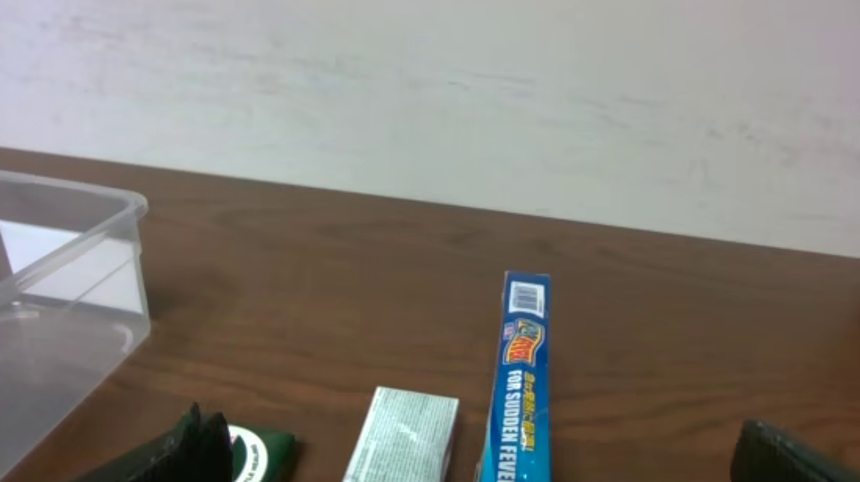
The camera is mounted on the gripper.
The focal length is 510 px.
> Give the distance from the end effector fingertips to the container located at [66, 305]. In inches, please.
around 11.4 inches
